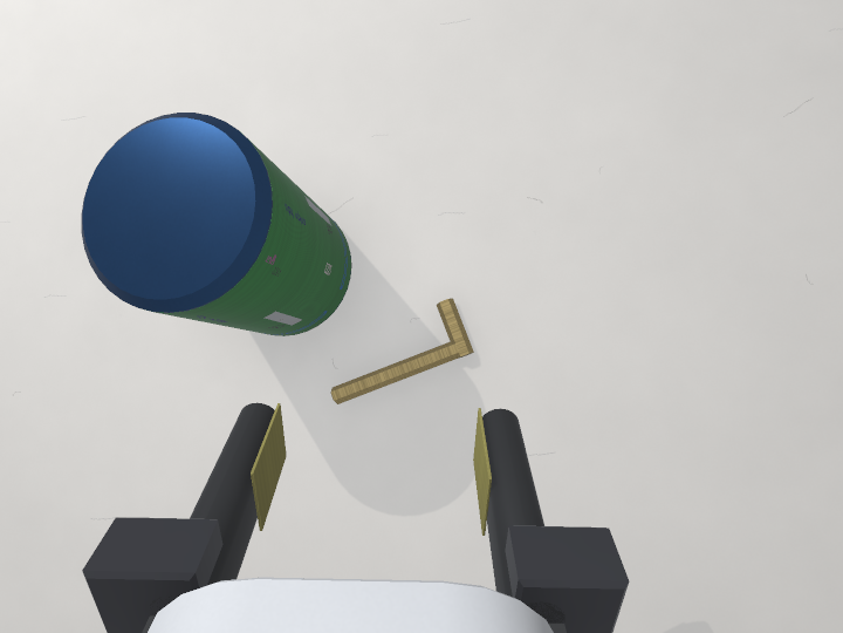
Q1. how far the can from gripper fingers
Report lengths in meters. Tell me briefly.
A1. Estimated at 0.090 m.

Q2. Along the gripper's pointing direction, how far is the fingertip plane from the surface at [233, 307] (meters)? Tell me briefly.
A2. 0.048 m in the pointing direction.

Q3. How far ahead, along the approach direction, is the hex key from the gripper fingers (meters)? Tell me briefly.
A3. Looks like 0.098 m.

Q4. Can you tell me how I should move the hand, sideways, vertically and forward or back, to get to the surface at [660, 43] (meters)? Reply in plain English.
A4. 0.138 m right, 0.106 m up and 0.183 m forward from the fingertips.

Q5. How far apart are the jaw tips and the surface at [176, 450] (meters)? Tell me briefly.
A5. About 0.179 m.

